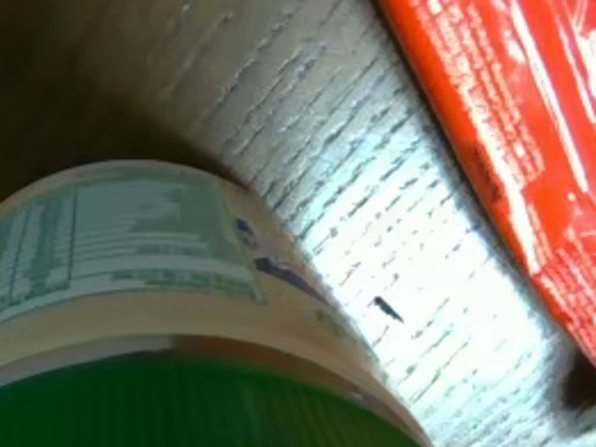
**Question:** Tell me the distance from the viewpoint to point column 357, row 217. No need to be exact.
**Answer:** Approximately 13 centimetres.

**Question:** Which is nearer to the camera, would you say: point column 37, row 153 or point column 190, row 329?
**Answer:** Point column 190, row 329, by the look of it.

**Question:** How much distance lies between point column 190, row 329 and point column 357, row 217, point to point? No need to be exact.
**Answer:** It comes to 6 centimetres.

**Question:** What's the camera depth reading for point column 67, row 352? No need to be exact.
**Answer:** Approximately 7 centimetres.

**Question:** Now determine: point column 192, row 226 or point column 377, row 37, which is farther from the camera?
**Answer:** Probably point column 377, row 37.

**Question:** What depth does the camera see point column 535, row 23 at? No need to be exact.
**Answer:** Roughly 11 centimetres from the viewpoint.

